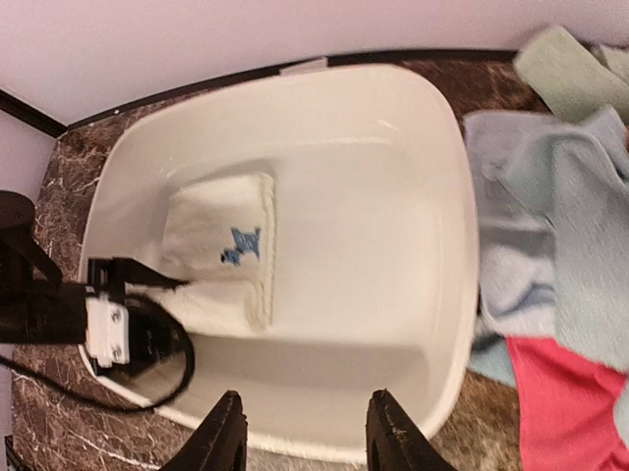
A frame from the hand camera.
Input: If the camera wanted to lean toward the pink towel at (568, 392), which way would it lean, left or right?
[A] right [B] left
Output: A
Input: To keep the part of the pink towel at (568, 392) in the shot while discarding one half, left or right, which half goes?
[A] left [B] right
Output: A
